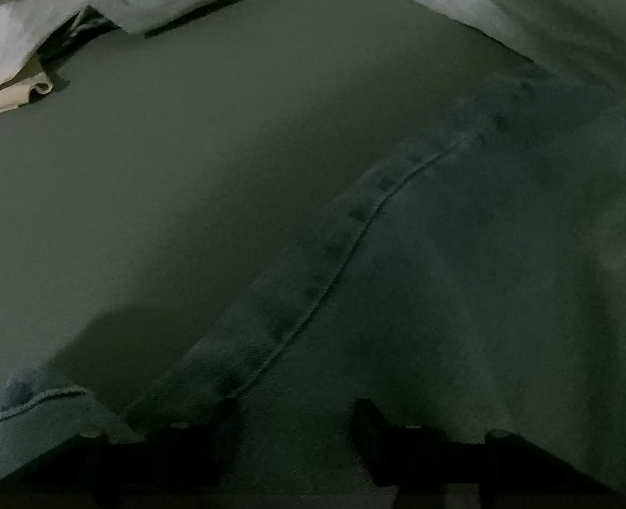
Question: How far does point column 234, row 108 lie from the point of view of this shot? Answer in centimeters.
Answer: 26.4 cm

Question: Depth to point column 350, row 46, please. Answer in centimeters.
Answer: 33.3 cm

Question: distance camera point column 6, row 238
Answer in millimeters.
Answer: 193 mm

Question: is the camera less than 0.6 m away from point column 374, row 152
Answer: yes

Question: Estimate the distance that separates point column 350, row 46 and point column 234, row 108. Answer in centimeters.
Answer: 14.4 cm

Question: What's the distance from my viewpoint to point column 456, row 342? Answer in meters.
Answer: 0.173 m

